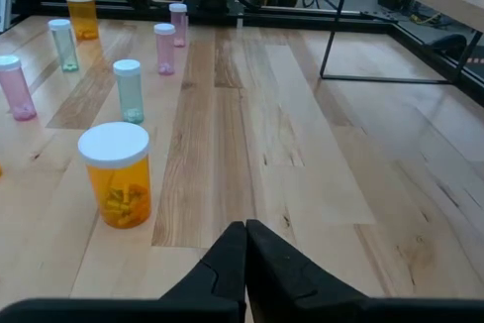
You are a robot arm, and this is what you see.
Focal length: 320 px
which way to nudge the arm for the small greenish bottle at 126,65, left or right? Left
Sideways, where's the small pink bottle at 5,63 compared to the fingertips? Left 21 centimetres
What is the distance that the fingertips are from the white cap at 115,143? 13 centimetres
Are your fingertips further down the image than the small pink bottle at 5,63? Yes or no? Yes
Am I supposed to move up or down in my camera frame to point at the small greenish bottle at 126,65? Up
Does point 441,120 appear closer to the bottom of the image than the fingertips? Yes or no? No
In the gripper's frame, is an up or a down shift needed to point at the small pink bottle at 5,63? Up
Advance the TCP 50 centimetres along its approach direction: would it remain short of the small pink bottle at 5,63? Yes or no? No
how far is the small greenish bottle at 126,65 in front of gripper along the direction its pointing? 23 centimetres
